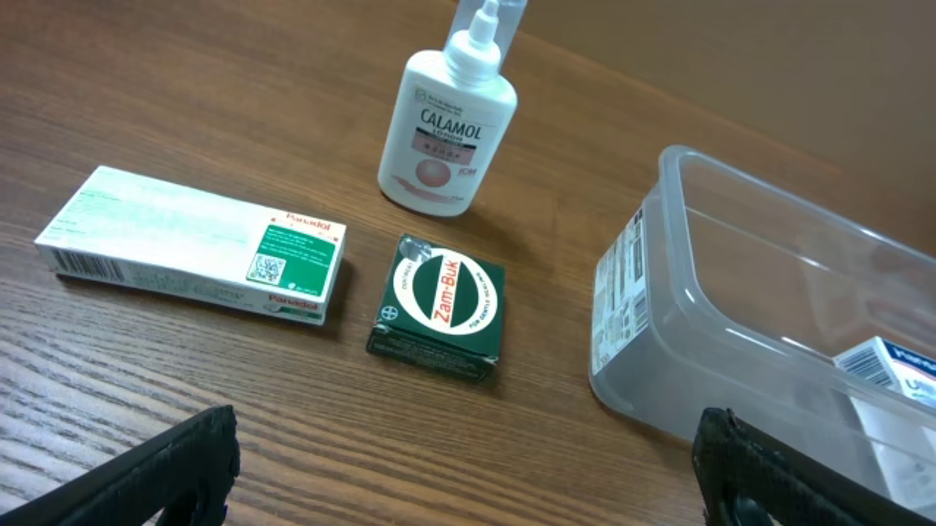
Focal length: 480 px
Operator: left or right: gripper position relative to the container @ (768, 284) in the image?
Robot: left
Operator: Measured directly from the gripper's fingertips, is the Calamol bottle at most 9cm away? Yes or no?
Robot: no
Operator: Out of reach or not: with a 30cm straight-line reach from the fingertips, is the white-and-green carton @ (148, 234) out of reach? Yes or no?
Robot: no
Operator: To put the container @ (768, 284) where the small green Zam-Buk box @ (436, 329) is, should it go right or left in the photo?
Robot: left
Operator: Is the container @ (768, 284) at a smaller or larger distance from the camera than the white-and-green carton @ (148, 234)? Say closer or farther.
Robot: farther
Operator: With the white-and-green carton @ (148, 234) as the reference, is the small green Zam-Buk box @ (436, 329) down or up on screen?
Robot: down
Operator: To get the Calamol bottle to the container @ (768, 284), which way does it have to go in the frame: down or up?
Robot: down
